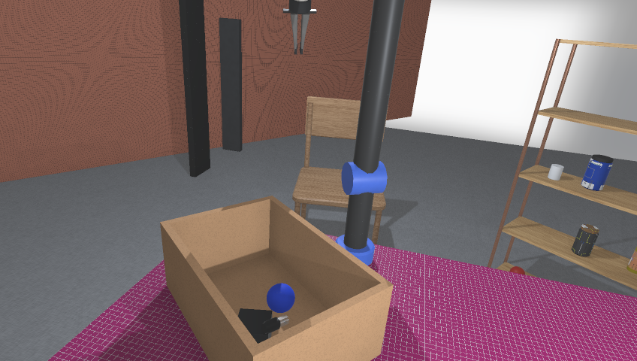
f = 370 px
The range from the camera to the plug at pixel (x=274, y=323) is 47.7 cm.
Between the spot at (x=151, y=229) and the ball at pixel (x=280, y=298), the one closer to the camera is the ball at pixel (x=280, y=298).
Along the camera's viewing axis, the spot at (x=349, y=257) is 52.2 cm out.
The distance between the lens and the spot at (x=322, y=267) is 57.7 cm.
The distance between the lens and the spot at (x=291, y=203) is 266.8 cm.
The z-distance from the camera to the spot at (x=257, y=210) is 66.5 cm.
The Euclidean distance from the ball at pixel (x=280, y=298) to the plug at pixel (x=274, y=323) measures 3.7 cm.
